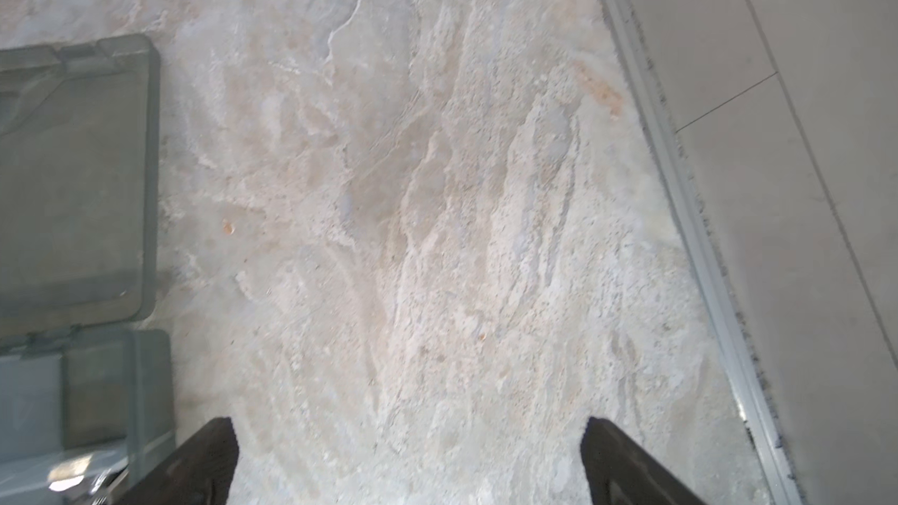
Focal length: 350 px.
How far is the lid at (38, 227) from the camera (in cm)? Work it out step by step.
Actual size ≈ 20.7 cm
Edges: (38, 46), (38, 332)
Size in pixels = 332 - 46 = 286 px
Depth = focal length × actual size / size in pixels = 350 × 20.7 / 286 = 25.3 cm
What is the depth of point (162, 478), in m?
0.069
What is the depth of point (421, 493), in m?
0.241
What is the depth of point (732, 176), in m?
0.296
